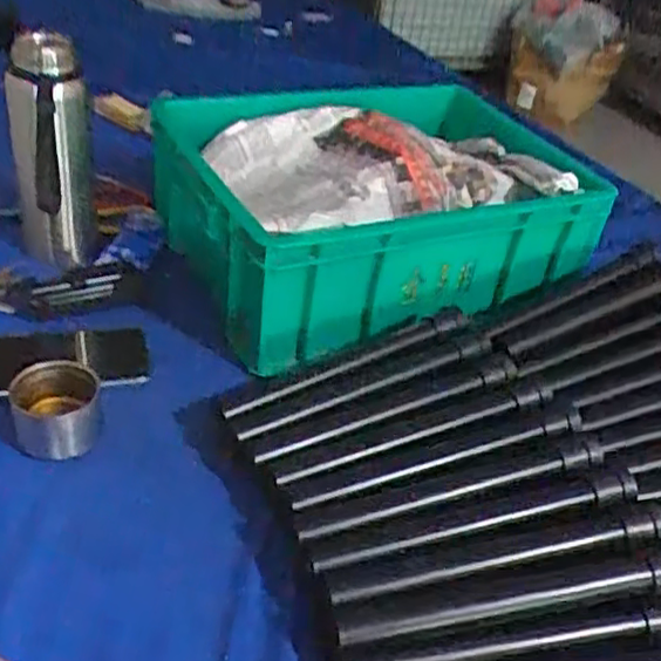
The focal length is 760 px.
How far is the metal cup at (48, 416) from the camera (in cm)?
58.3
